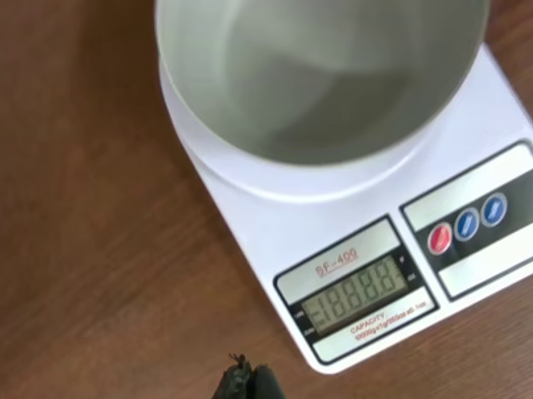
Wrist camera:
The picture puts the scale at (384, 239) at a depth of 215 mm.
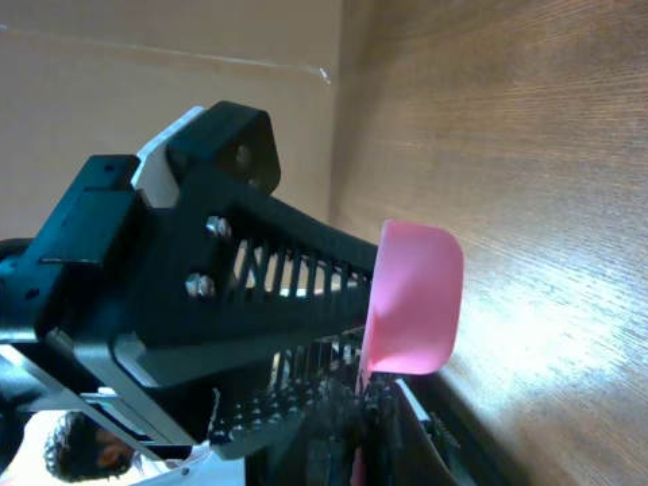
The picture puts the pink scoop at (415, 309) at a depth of 103 mm.
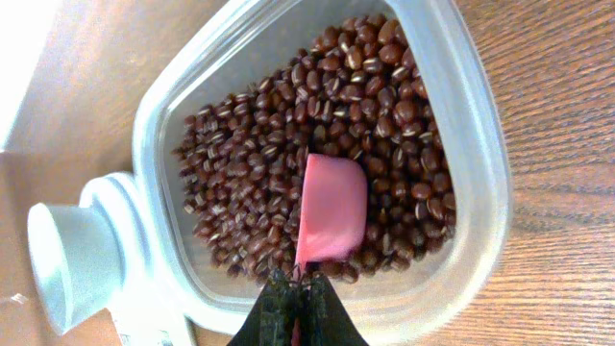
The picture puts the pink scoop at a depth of 105 mm.
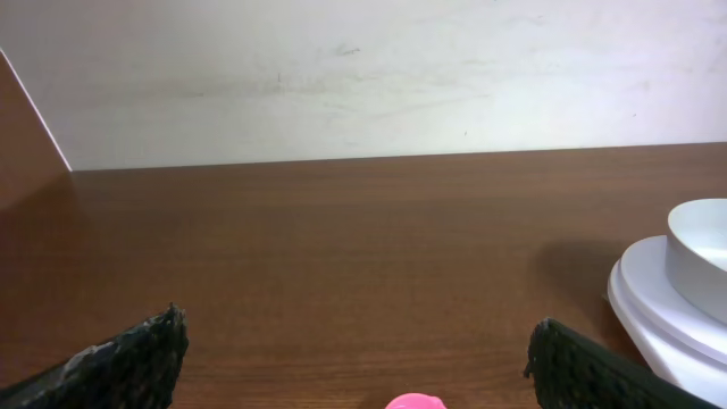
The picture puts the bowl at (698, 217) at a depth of 294 mm.
